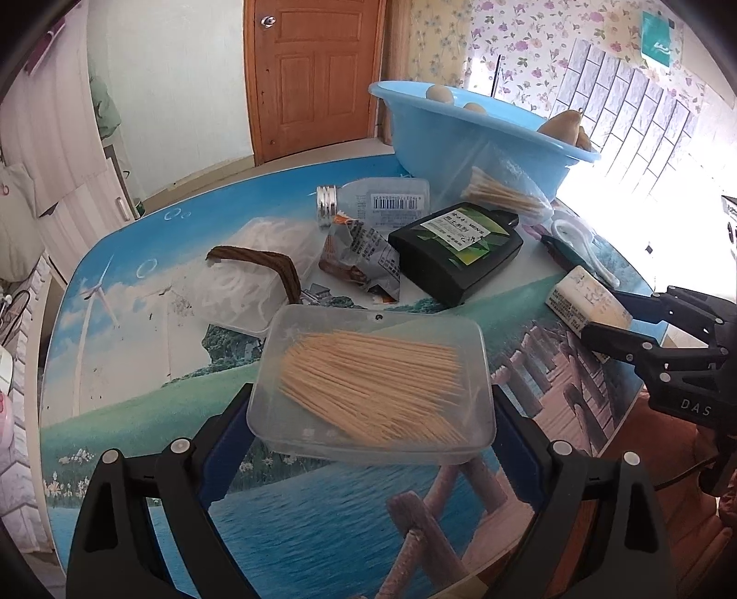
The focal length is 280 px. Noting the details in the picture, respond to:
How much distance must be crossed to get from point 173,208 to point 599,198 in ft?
4.670

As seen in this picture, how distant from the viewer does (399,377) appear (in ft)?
0.321

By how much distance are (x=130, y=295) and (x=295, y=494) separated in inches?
7.17

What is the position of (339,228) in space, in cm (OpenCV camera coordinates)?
(-1.5, -4.0, 13.5)

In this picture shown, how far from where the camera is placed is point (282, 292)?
131mm

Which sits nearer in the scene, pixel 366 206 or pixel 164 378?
pixel 164 378

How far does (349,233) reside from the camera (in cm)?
13.7

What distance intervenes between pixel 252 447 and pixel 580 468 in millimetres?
123

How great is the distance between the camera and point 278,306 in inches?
5.11

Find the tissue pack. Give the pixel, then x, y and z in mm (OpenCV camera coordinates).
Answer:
(587, 302), at (146, -4, 149)

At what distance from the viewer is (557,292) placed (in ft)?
0.525

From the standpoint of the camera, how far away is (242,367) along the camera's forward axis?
5.14 inches

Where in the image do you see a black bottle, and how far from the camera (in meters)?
(456, 251), 0.160 meters

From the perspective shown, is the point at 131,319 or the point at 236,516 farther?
the point at 131,319

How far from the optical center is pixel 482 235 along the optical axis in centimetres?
17.7

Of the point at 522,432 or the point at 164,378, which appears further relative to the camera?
the point at 164,378

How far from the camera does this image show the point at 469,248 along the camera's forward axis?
16.4cm

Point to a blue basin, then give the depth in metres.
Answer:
(461, 138), 0.174 metres

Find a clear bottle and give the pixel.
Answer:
(378, 201)

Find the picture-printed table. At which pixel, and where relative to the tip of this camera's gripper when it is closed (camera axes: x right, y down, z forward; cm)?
(138, 323), offset (-15.3, -2.5, 1.0)

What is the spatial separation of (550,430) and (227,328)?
0.574 feet

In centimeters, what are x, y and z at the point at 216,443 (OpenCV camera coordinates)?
(-4.5, 4.0, 6.8)
